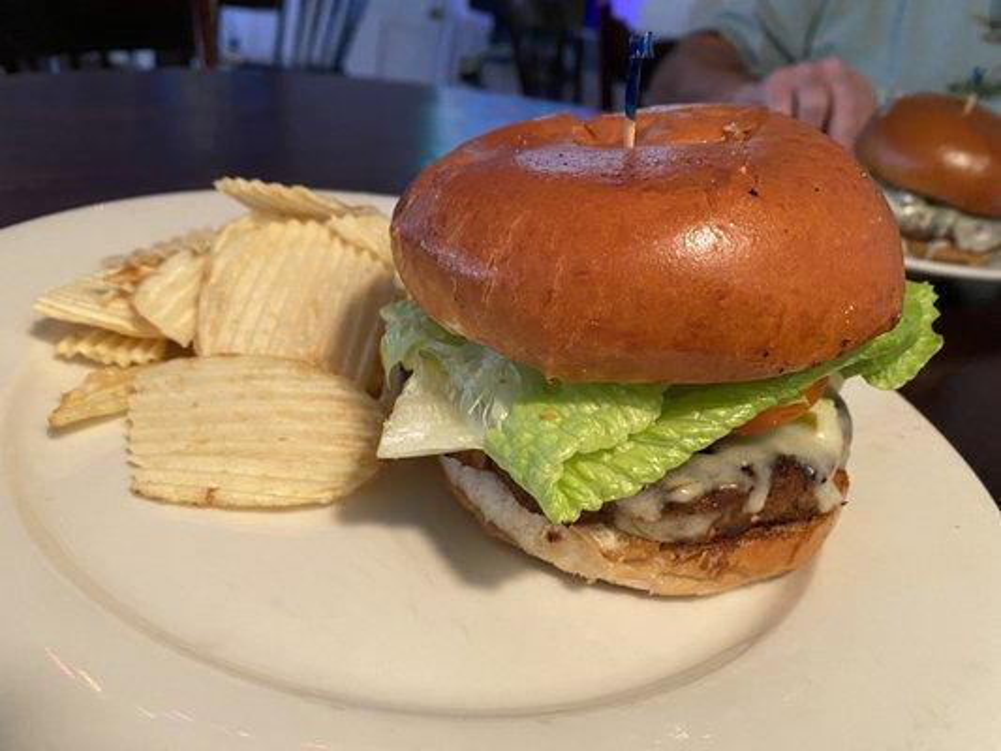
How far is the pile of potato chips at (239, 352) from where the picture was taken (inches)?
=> Looks like 15.7 in.
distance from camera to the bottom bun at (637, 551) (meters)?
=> About 0.338 m.
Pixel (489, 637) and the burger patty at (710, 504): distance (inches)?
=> Roughly 2.3 in.
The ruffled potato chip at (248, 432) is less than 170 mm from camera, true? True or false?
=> False.
